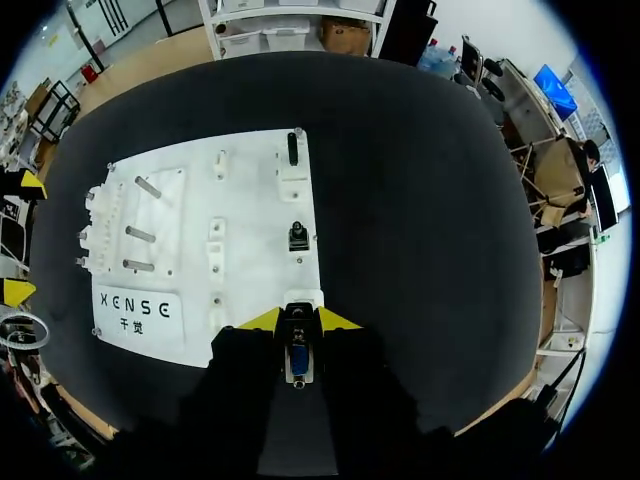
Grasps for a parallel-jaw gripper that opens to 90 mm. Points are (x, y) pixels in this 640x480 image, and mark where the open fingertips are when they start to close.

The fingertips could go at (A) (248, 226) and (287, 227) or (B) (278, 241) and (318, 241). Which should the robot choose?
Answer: B

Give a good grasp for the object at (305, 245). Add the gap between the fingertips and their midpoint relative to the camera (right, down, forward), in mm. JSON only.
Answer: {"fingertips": [[276, 240], [321, 240]], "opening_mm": 40, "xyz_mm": [-8, 6, 190]}

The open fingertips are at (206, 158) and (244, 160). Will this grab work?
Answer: Yes

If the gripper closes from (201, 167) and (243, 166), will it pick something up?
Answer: Yes

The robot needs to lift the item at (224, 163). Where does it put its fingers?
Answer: [[210, 161], [238, 162]]

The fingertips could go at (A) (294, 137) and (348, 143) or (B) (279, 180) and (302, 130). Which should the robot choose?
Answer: B

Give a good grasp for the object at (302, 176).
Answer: [[278, 135], [317, 193]]

